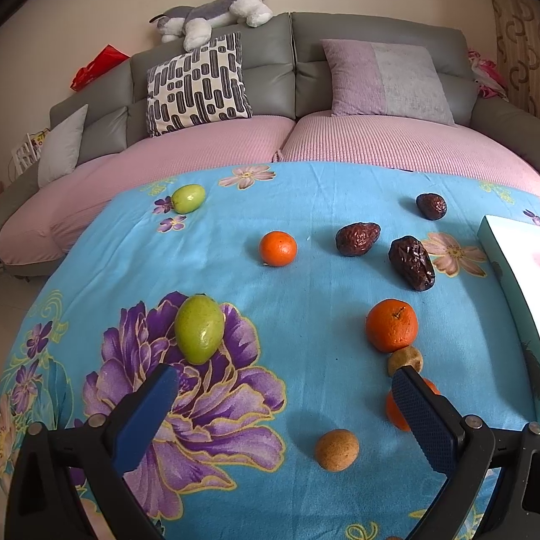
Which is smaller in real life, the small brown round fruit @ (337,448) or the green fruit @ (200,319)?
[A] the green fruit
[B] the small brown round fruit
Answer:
[B] the small brown round fruit
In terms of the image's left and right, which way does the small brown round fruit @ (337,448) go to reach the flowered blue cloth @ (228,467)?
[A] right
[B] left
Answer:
[B] left
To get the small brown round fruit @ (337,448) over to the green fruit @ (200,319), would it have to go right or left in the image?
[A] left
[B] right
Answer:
[A] left
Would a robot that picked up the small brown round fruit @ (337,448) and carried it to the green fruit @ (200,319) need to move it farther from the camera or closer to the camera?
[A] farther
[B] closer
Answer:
[A] farther
